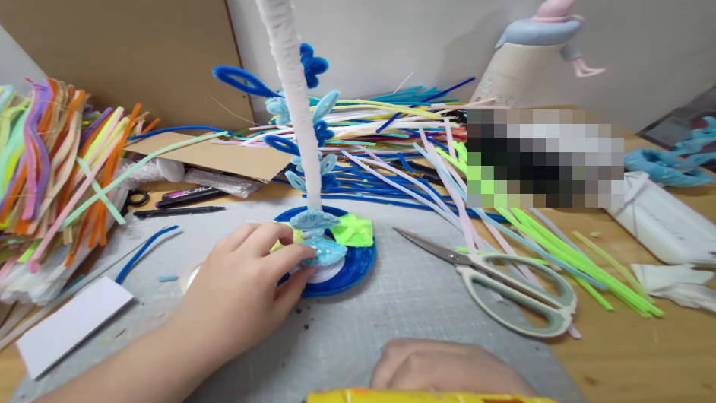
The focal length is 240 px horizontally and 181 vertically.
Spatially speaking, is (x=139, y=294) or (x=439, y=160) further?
(x=439, y=160)

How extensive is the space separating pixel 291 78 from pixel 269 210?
23.9cm

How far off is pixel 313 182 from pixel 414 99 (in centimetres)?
32.5

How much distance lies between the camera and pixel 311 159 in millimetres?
223

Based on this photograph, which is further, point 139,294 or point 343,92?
point 343,92

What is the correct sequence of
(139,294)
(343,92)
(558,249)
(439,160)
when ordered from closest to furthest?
(139,294)
(558,249)
(439,160)
(343,92)

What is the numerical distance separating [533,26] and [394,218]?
388 mm

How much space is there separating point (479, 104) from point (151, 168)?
55.6 centimetres

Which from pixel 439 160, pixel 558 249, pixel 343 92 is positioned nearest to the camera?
pixel 558 249

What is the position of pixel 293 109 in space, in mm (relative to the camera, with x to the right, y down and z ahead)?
(-48, -91, 165)

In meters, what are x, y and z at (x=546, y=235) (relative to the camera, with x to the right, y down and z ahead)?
(0.202, 0.046, 0.328)

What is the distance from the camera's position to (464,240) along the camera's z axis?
1.059ft

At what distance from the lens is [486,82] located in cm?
41.9

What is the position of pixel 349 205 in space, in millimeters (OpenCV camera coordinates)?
(-15, 6, 345)

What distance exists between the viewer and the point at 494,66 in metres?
0.397

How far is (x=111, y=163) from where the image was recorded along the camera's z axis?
27.2 cm

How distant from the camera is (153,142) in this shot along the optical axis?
1.088 feet

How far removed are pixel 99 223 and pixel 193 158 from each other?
0.516ft

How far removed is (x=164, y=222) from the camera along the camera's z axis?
299 mm

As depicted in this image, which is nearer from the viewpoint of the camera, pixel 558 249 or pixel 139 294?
pixel 139 294

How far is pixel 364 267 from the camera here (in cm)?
27.0

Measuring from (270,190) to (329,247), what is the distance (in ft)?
0.512

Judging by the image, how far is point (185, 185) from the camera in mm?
338
